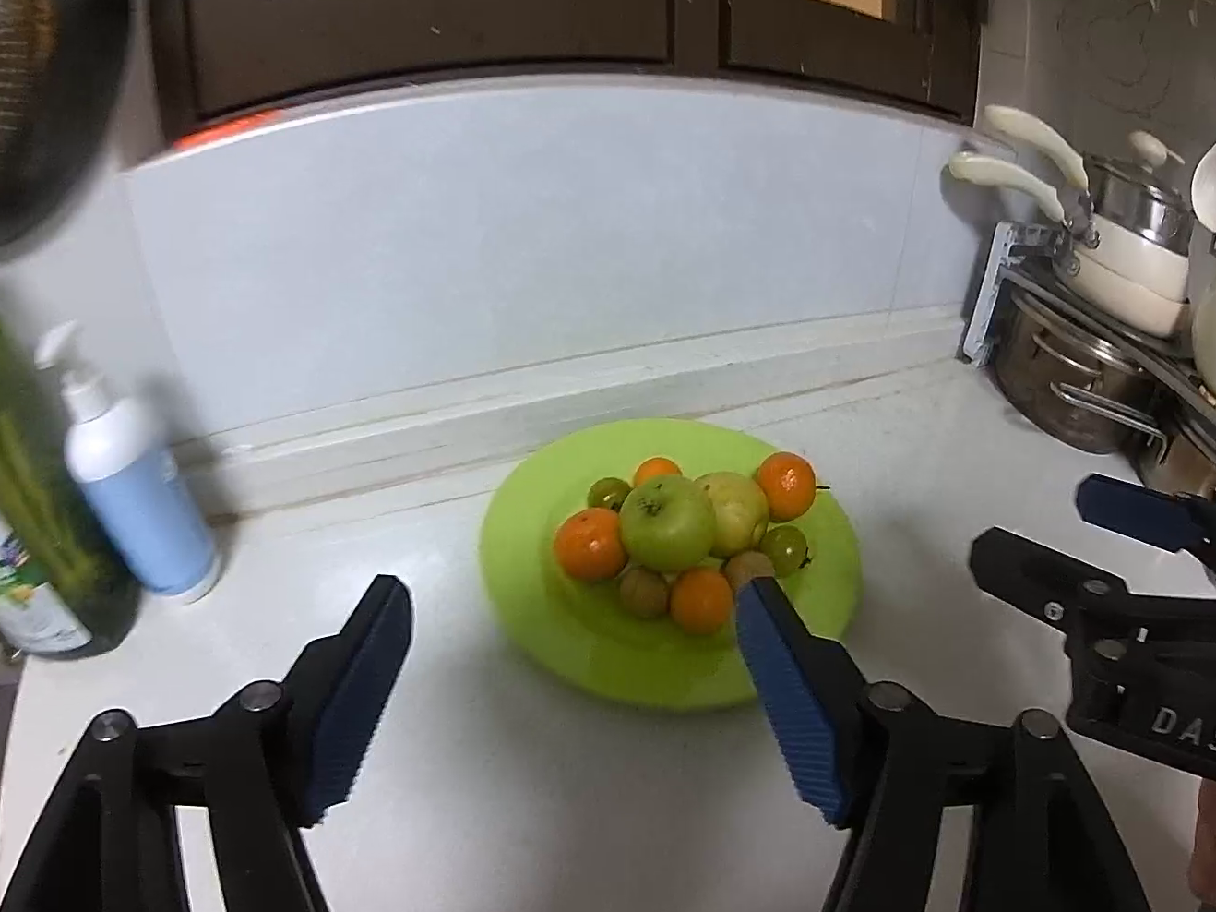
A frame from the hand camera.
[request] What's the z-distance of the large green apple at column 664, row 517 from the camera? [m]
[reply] 0.271 m.
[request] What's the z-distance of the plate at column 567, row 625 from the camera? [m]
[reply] 0.280 m.
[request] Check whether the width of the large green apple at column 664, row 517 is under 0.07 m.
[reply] Yes.
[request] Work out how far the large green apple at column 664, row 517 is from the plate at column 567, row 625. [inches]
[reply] 2.9 in.
